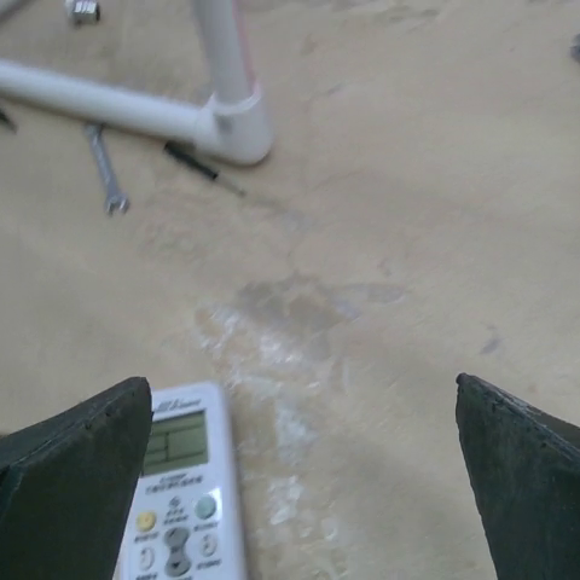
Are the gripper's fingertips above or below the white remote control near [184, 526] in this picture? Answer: above
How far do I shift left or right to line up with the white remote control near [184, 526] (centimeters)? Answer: 4.8 cm to the left
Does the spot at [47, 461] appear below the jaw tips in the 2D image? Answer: yes
